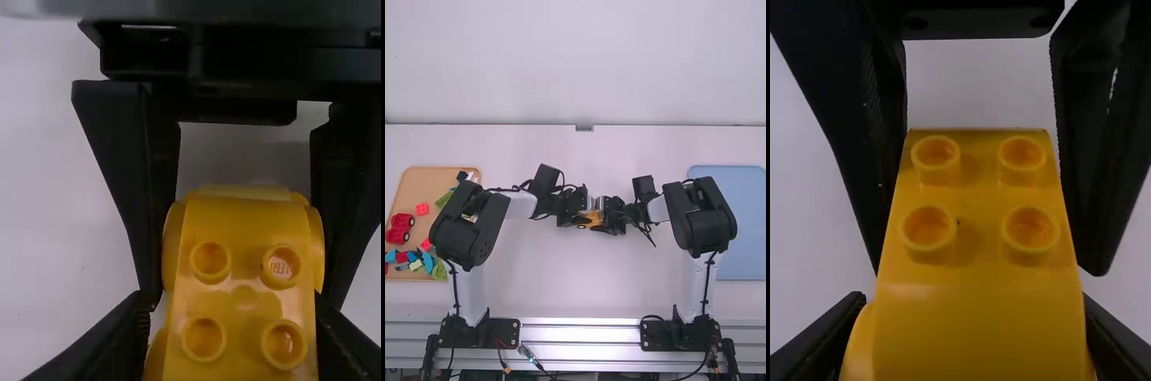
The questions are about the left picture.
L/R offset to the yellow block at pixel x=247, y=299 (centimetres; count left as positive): -0.6
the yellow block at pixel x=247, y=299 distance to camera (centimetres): 7.1
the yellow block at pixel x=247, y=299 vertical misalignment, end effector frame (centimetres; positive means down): -2.0
